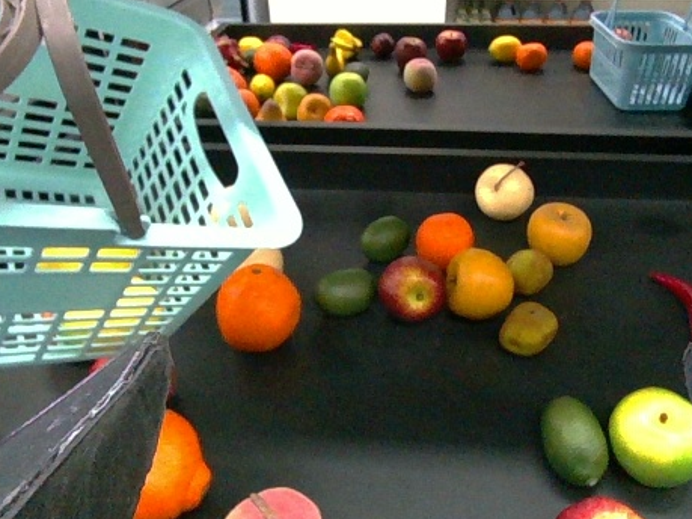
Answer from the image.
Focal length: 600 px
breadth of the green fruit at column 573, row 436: 5.3 centimeters
